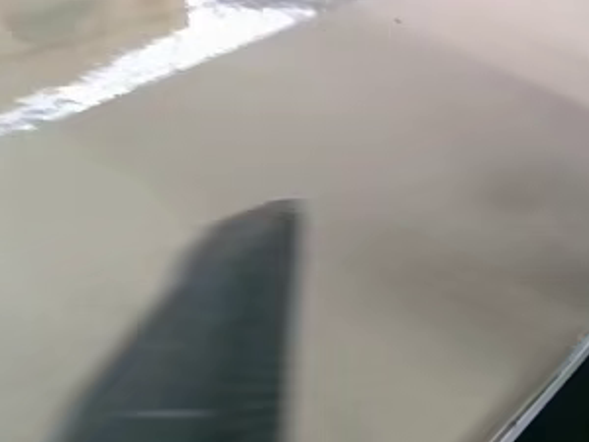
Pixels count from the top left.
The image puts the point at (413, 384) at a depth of 190 mm.
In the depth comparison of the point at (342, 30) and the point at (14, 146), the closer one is the point at (14, 146).
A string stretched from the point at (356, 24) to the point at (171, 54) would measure 100 mm.
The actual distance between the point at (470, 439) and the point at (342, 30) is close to 215 mm.
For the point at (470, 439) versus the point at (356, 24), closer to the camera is the point at (470, 439).
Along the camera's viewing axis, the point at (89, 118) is 248 mm out.
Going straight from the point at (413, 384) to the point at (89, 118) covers 131 mm.
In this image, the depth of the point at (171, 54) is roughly 292 mm.
